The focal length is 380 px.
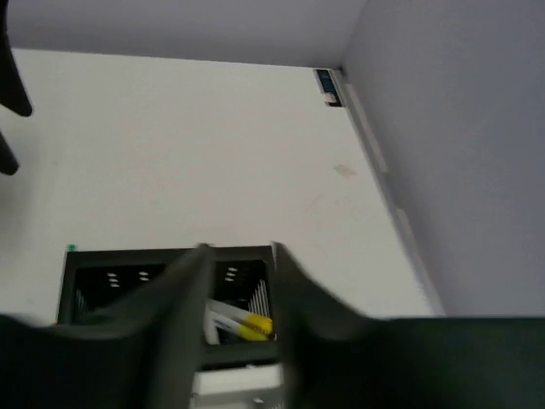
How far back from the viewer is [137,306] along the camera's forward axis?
0.08m

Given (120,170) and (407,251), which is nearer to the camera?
(120,170)

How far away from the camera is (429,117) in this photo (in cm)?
57.4

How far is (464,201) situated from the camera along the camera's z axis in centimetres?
51.2

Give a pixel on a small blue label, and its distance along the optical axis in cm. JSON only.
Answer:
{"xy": [327, 83], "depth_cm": 75.6}

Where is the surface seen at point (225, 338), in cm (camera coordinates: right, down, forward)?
(-4.6, 13.1, 36.6)

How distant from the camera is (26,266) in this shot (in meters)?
0.43

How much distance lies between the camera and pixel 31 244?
0.45 metres

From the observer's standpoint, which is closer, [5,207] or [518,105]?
[518,105]

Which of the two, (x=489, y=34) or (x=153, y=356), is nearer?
(x=153, y=356)

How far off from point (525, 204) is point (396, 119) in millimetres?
276

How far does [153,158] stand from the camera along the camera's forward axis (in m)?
0.56

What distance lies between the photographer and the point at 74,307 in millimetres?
305

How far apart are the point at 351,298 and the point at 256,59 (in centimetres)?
53.3

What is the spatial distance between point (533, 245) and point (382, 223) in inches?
8.15

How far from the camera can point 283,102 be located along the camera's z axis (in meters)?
0.70

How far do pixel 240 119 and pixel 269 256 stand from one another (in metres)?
0.35

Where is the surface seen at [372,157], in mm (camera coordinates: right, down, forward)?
(176, -82, 677)
